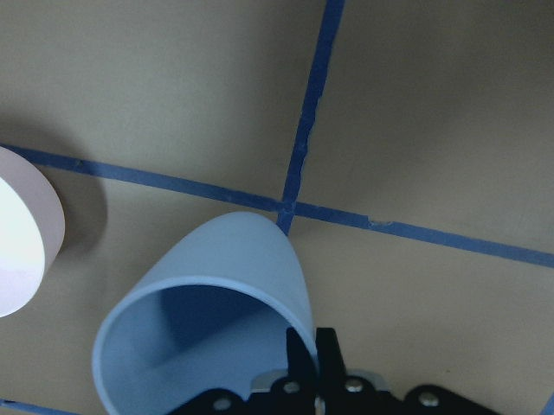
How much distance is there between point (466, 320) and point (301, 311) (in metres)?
0.195

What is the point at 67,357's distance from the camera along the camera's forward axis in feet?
1.070

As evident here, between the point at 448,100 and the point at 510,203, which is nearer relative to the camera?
the point at 448,100

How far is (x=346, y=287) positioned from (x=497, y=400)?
0.533 ft

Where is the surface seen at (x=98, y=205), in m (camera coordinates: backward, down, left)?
(-0.272, -0.003, 0.123)

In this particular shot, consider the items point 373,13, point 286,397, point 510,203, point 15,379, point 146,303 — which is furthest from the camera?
point 15,379

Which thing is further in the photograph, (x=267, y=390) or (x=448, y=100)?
(x=448, y=100)

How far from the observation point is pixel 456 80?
0.231 meters

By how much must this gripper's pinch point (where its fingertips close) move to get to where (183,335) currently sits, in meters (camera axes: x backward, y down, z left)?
(-0.035, 0.004, 0.059)

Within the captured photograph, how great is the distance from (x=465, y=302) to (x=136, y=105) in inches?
10.18

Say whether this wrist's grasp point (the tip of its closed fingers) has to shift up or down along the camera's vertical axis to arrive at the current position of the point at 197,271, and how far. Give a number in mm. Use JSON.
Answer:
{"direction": "up", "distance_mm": 35}

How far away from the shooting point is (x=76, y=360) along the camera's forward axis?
327mm

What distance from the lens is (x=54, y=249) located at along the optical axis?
253 millimetres

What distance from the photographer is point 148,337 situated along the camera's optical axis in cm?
17.6

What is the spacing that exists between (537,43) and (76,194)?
0.295 metres

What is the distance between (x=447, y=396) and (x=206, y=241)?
0.368ft

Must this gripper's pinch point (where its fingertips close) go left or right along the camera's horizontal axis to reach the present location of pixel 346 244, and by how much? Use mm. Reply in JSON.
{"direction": "right", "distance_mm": 34}

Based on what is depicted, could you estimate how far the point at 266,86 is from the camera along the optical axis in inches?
9.35

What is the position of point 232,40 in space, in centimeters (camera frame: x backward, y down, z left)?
(-22.9, -9.7, 2.7)

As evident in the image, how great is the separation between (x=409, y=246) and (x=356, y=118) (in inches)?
3.75

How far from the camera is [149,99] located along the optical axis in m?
0.244

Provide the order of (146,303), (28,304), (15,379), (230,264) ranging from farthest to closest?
(15,379)
(28,304)
(146,303)
(230,264)

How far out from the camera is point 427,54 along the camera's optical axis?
0.226 meters

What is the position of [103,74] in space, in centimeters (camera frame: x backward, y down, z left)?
(-24.0, -8.1, 10.5)

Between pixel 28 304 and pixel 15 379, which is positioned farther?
pixel 15 379

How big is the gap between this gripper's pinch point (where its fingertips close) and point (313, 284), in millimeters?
127

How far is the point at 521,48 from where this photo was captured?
223 mm
